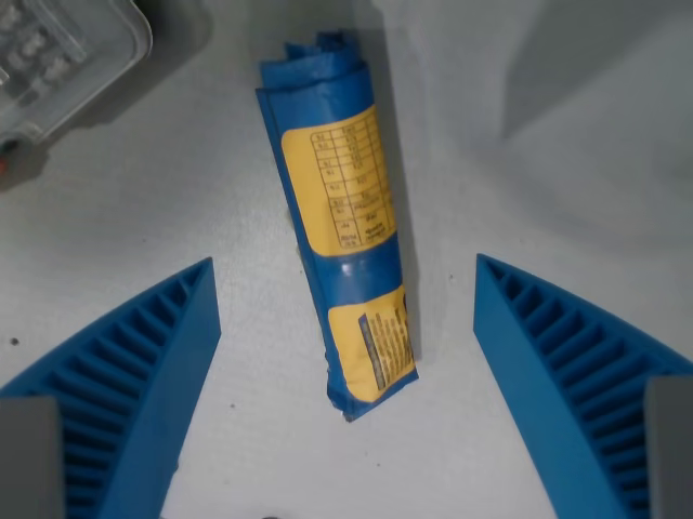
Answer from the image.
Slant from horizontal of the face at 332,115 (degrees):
4
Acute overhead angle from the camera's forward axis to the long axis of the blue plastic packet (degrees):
10
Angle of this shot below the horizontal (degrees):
64
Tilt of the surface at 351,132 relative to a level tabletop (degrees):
17
